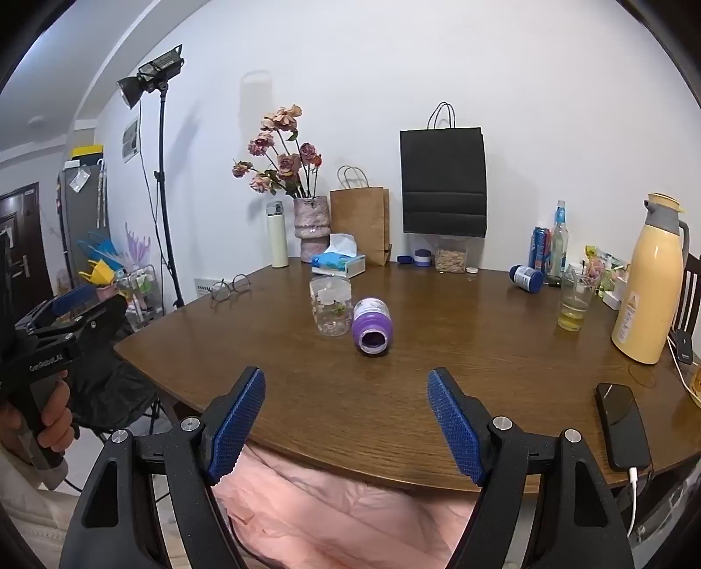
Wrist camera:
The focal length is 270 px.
camera to pixel [206, 303] distance pls
Options: 63.3 cm | 130.4 cm

63.3 cm

depth check: pixel [122, 264] vs pixel [123, 359], which is farther
Options: pixel [122, 264] | pixel [123, 359]

pixel [122, 264]

Find the depth of pixel [482, 448].
Options: 3.2 cm | 1.6 cm | 6.5 cm | 13.1 cm

6.5 cm

